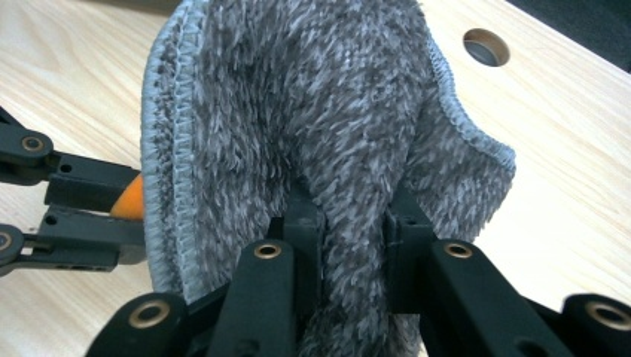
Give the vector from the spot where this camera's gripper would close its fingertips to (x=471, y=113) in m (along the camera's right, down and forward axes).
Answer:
(0.129, -0.063, 0.171)

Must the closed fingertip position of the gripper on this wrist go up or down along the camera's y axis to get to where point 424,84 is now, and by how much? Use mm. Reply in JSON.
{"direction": "up", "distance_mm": 32}

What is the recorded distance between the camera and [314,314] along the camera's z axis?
7.9 centimetres

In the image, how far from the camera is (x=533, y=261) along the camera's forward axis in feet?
0.78

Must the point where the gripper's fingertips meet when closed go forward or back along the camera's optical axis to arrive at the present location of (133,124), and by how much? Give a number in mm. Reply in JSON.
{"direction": "forward", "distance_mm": 119}

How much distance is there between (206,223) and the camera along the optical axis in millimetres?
81

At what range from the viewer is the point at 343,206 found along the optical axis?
0.08 m

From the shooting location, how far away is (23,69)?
0.23m

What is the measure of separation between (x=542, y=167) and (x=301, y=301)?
0.925 ft

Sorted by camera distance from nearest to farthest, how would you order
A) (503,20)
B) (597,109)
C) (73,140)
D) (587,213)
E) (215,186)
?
(215,186)
(73,140)
(587,213)
(597,109)
(503,20)

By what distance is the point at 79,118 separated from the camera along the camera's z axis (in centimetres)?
22.7

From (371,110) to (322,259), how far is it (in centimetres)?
3.8

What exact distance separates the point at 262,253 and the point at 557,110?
34.3cm

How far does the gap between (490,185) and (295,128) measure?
6.3 cm

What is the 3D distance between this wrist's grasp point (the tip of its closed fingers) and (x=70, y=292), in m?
0.18

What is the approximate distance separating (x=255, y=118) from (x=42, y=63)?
25.2 centimetres

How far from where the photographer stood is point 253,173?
0.09 m

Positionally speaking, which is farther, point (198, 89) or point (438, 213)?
point (438, 213)

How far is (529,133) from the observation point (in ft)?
0.94

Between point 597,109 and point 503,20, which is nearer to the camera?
point 597,109

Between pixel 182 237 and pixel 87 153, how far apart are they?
0.19 metres

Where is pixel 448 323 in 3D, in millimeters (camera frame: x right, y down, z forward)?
(24, 26, 58)

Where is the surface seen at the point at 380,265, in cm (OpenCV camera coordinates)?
(1.6, 2.1, 7.8)

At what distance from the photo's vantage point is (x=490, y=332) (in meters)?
0.05

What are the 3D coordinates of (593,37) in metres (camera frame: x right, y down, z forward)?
(1.207, -0.609, 1.396)

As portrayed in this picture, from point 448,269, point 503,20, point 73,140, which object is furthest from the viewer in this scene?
point 503,20
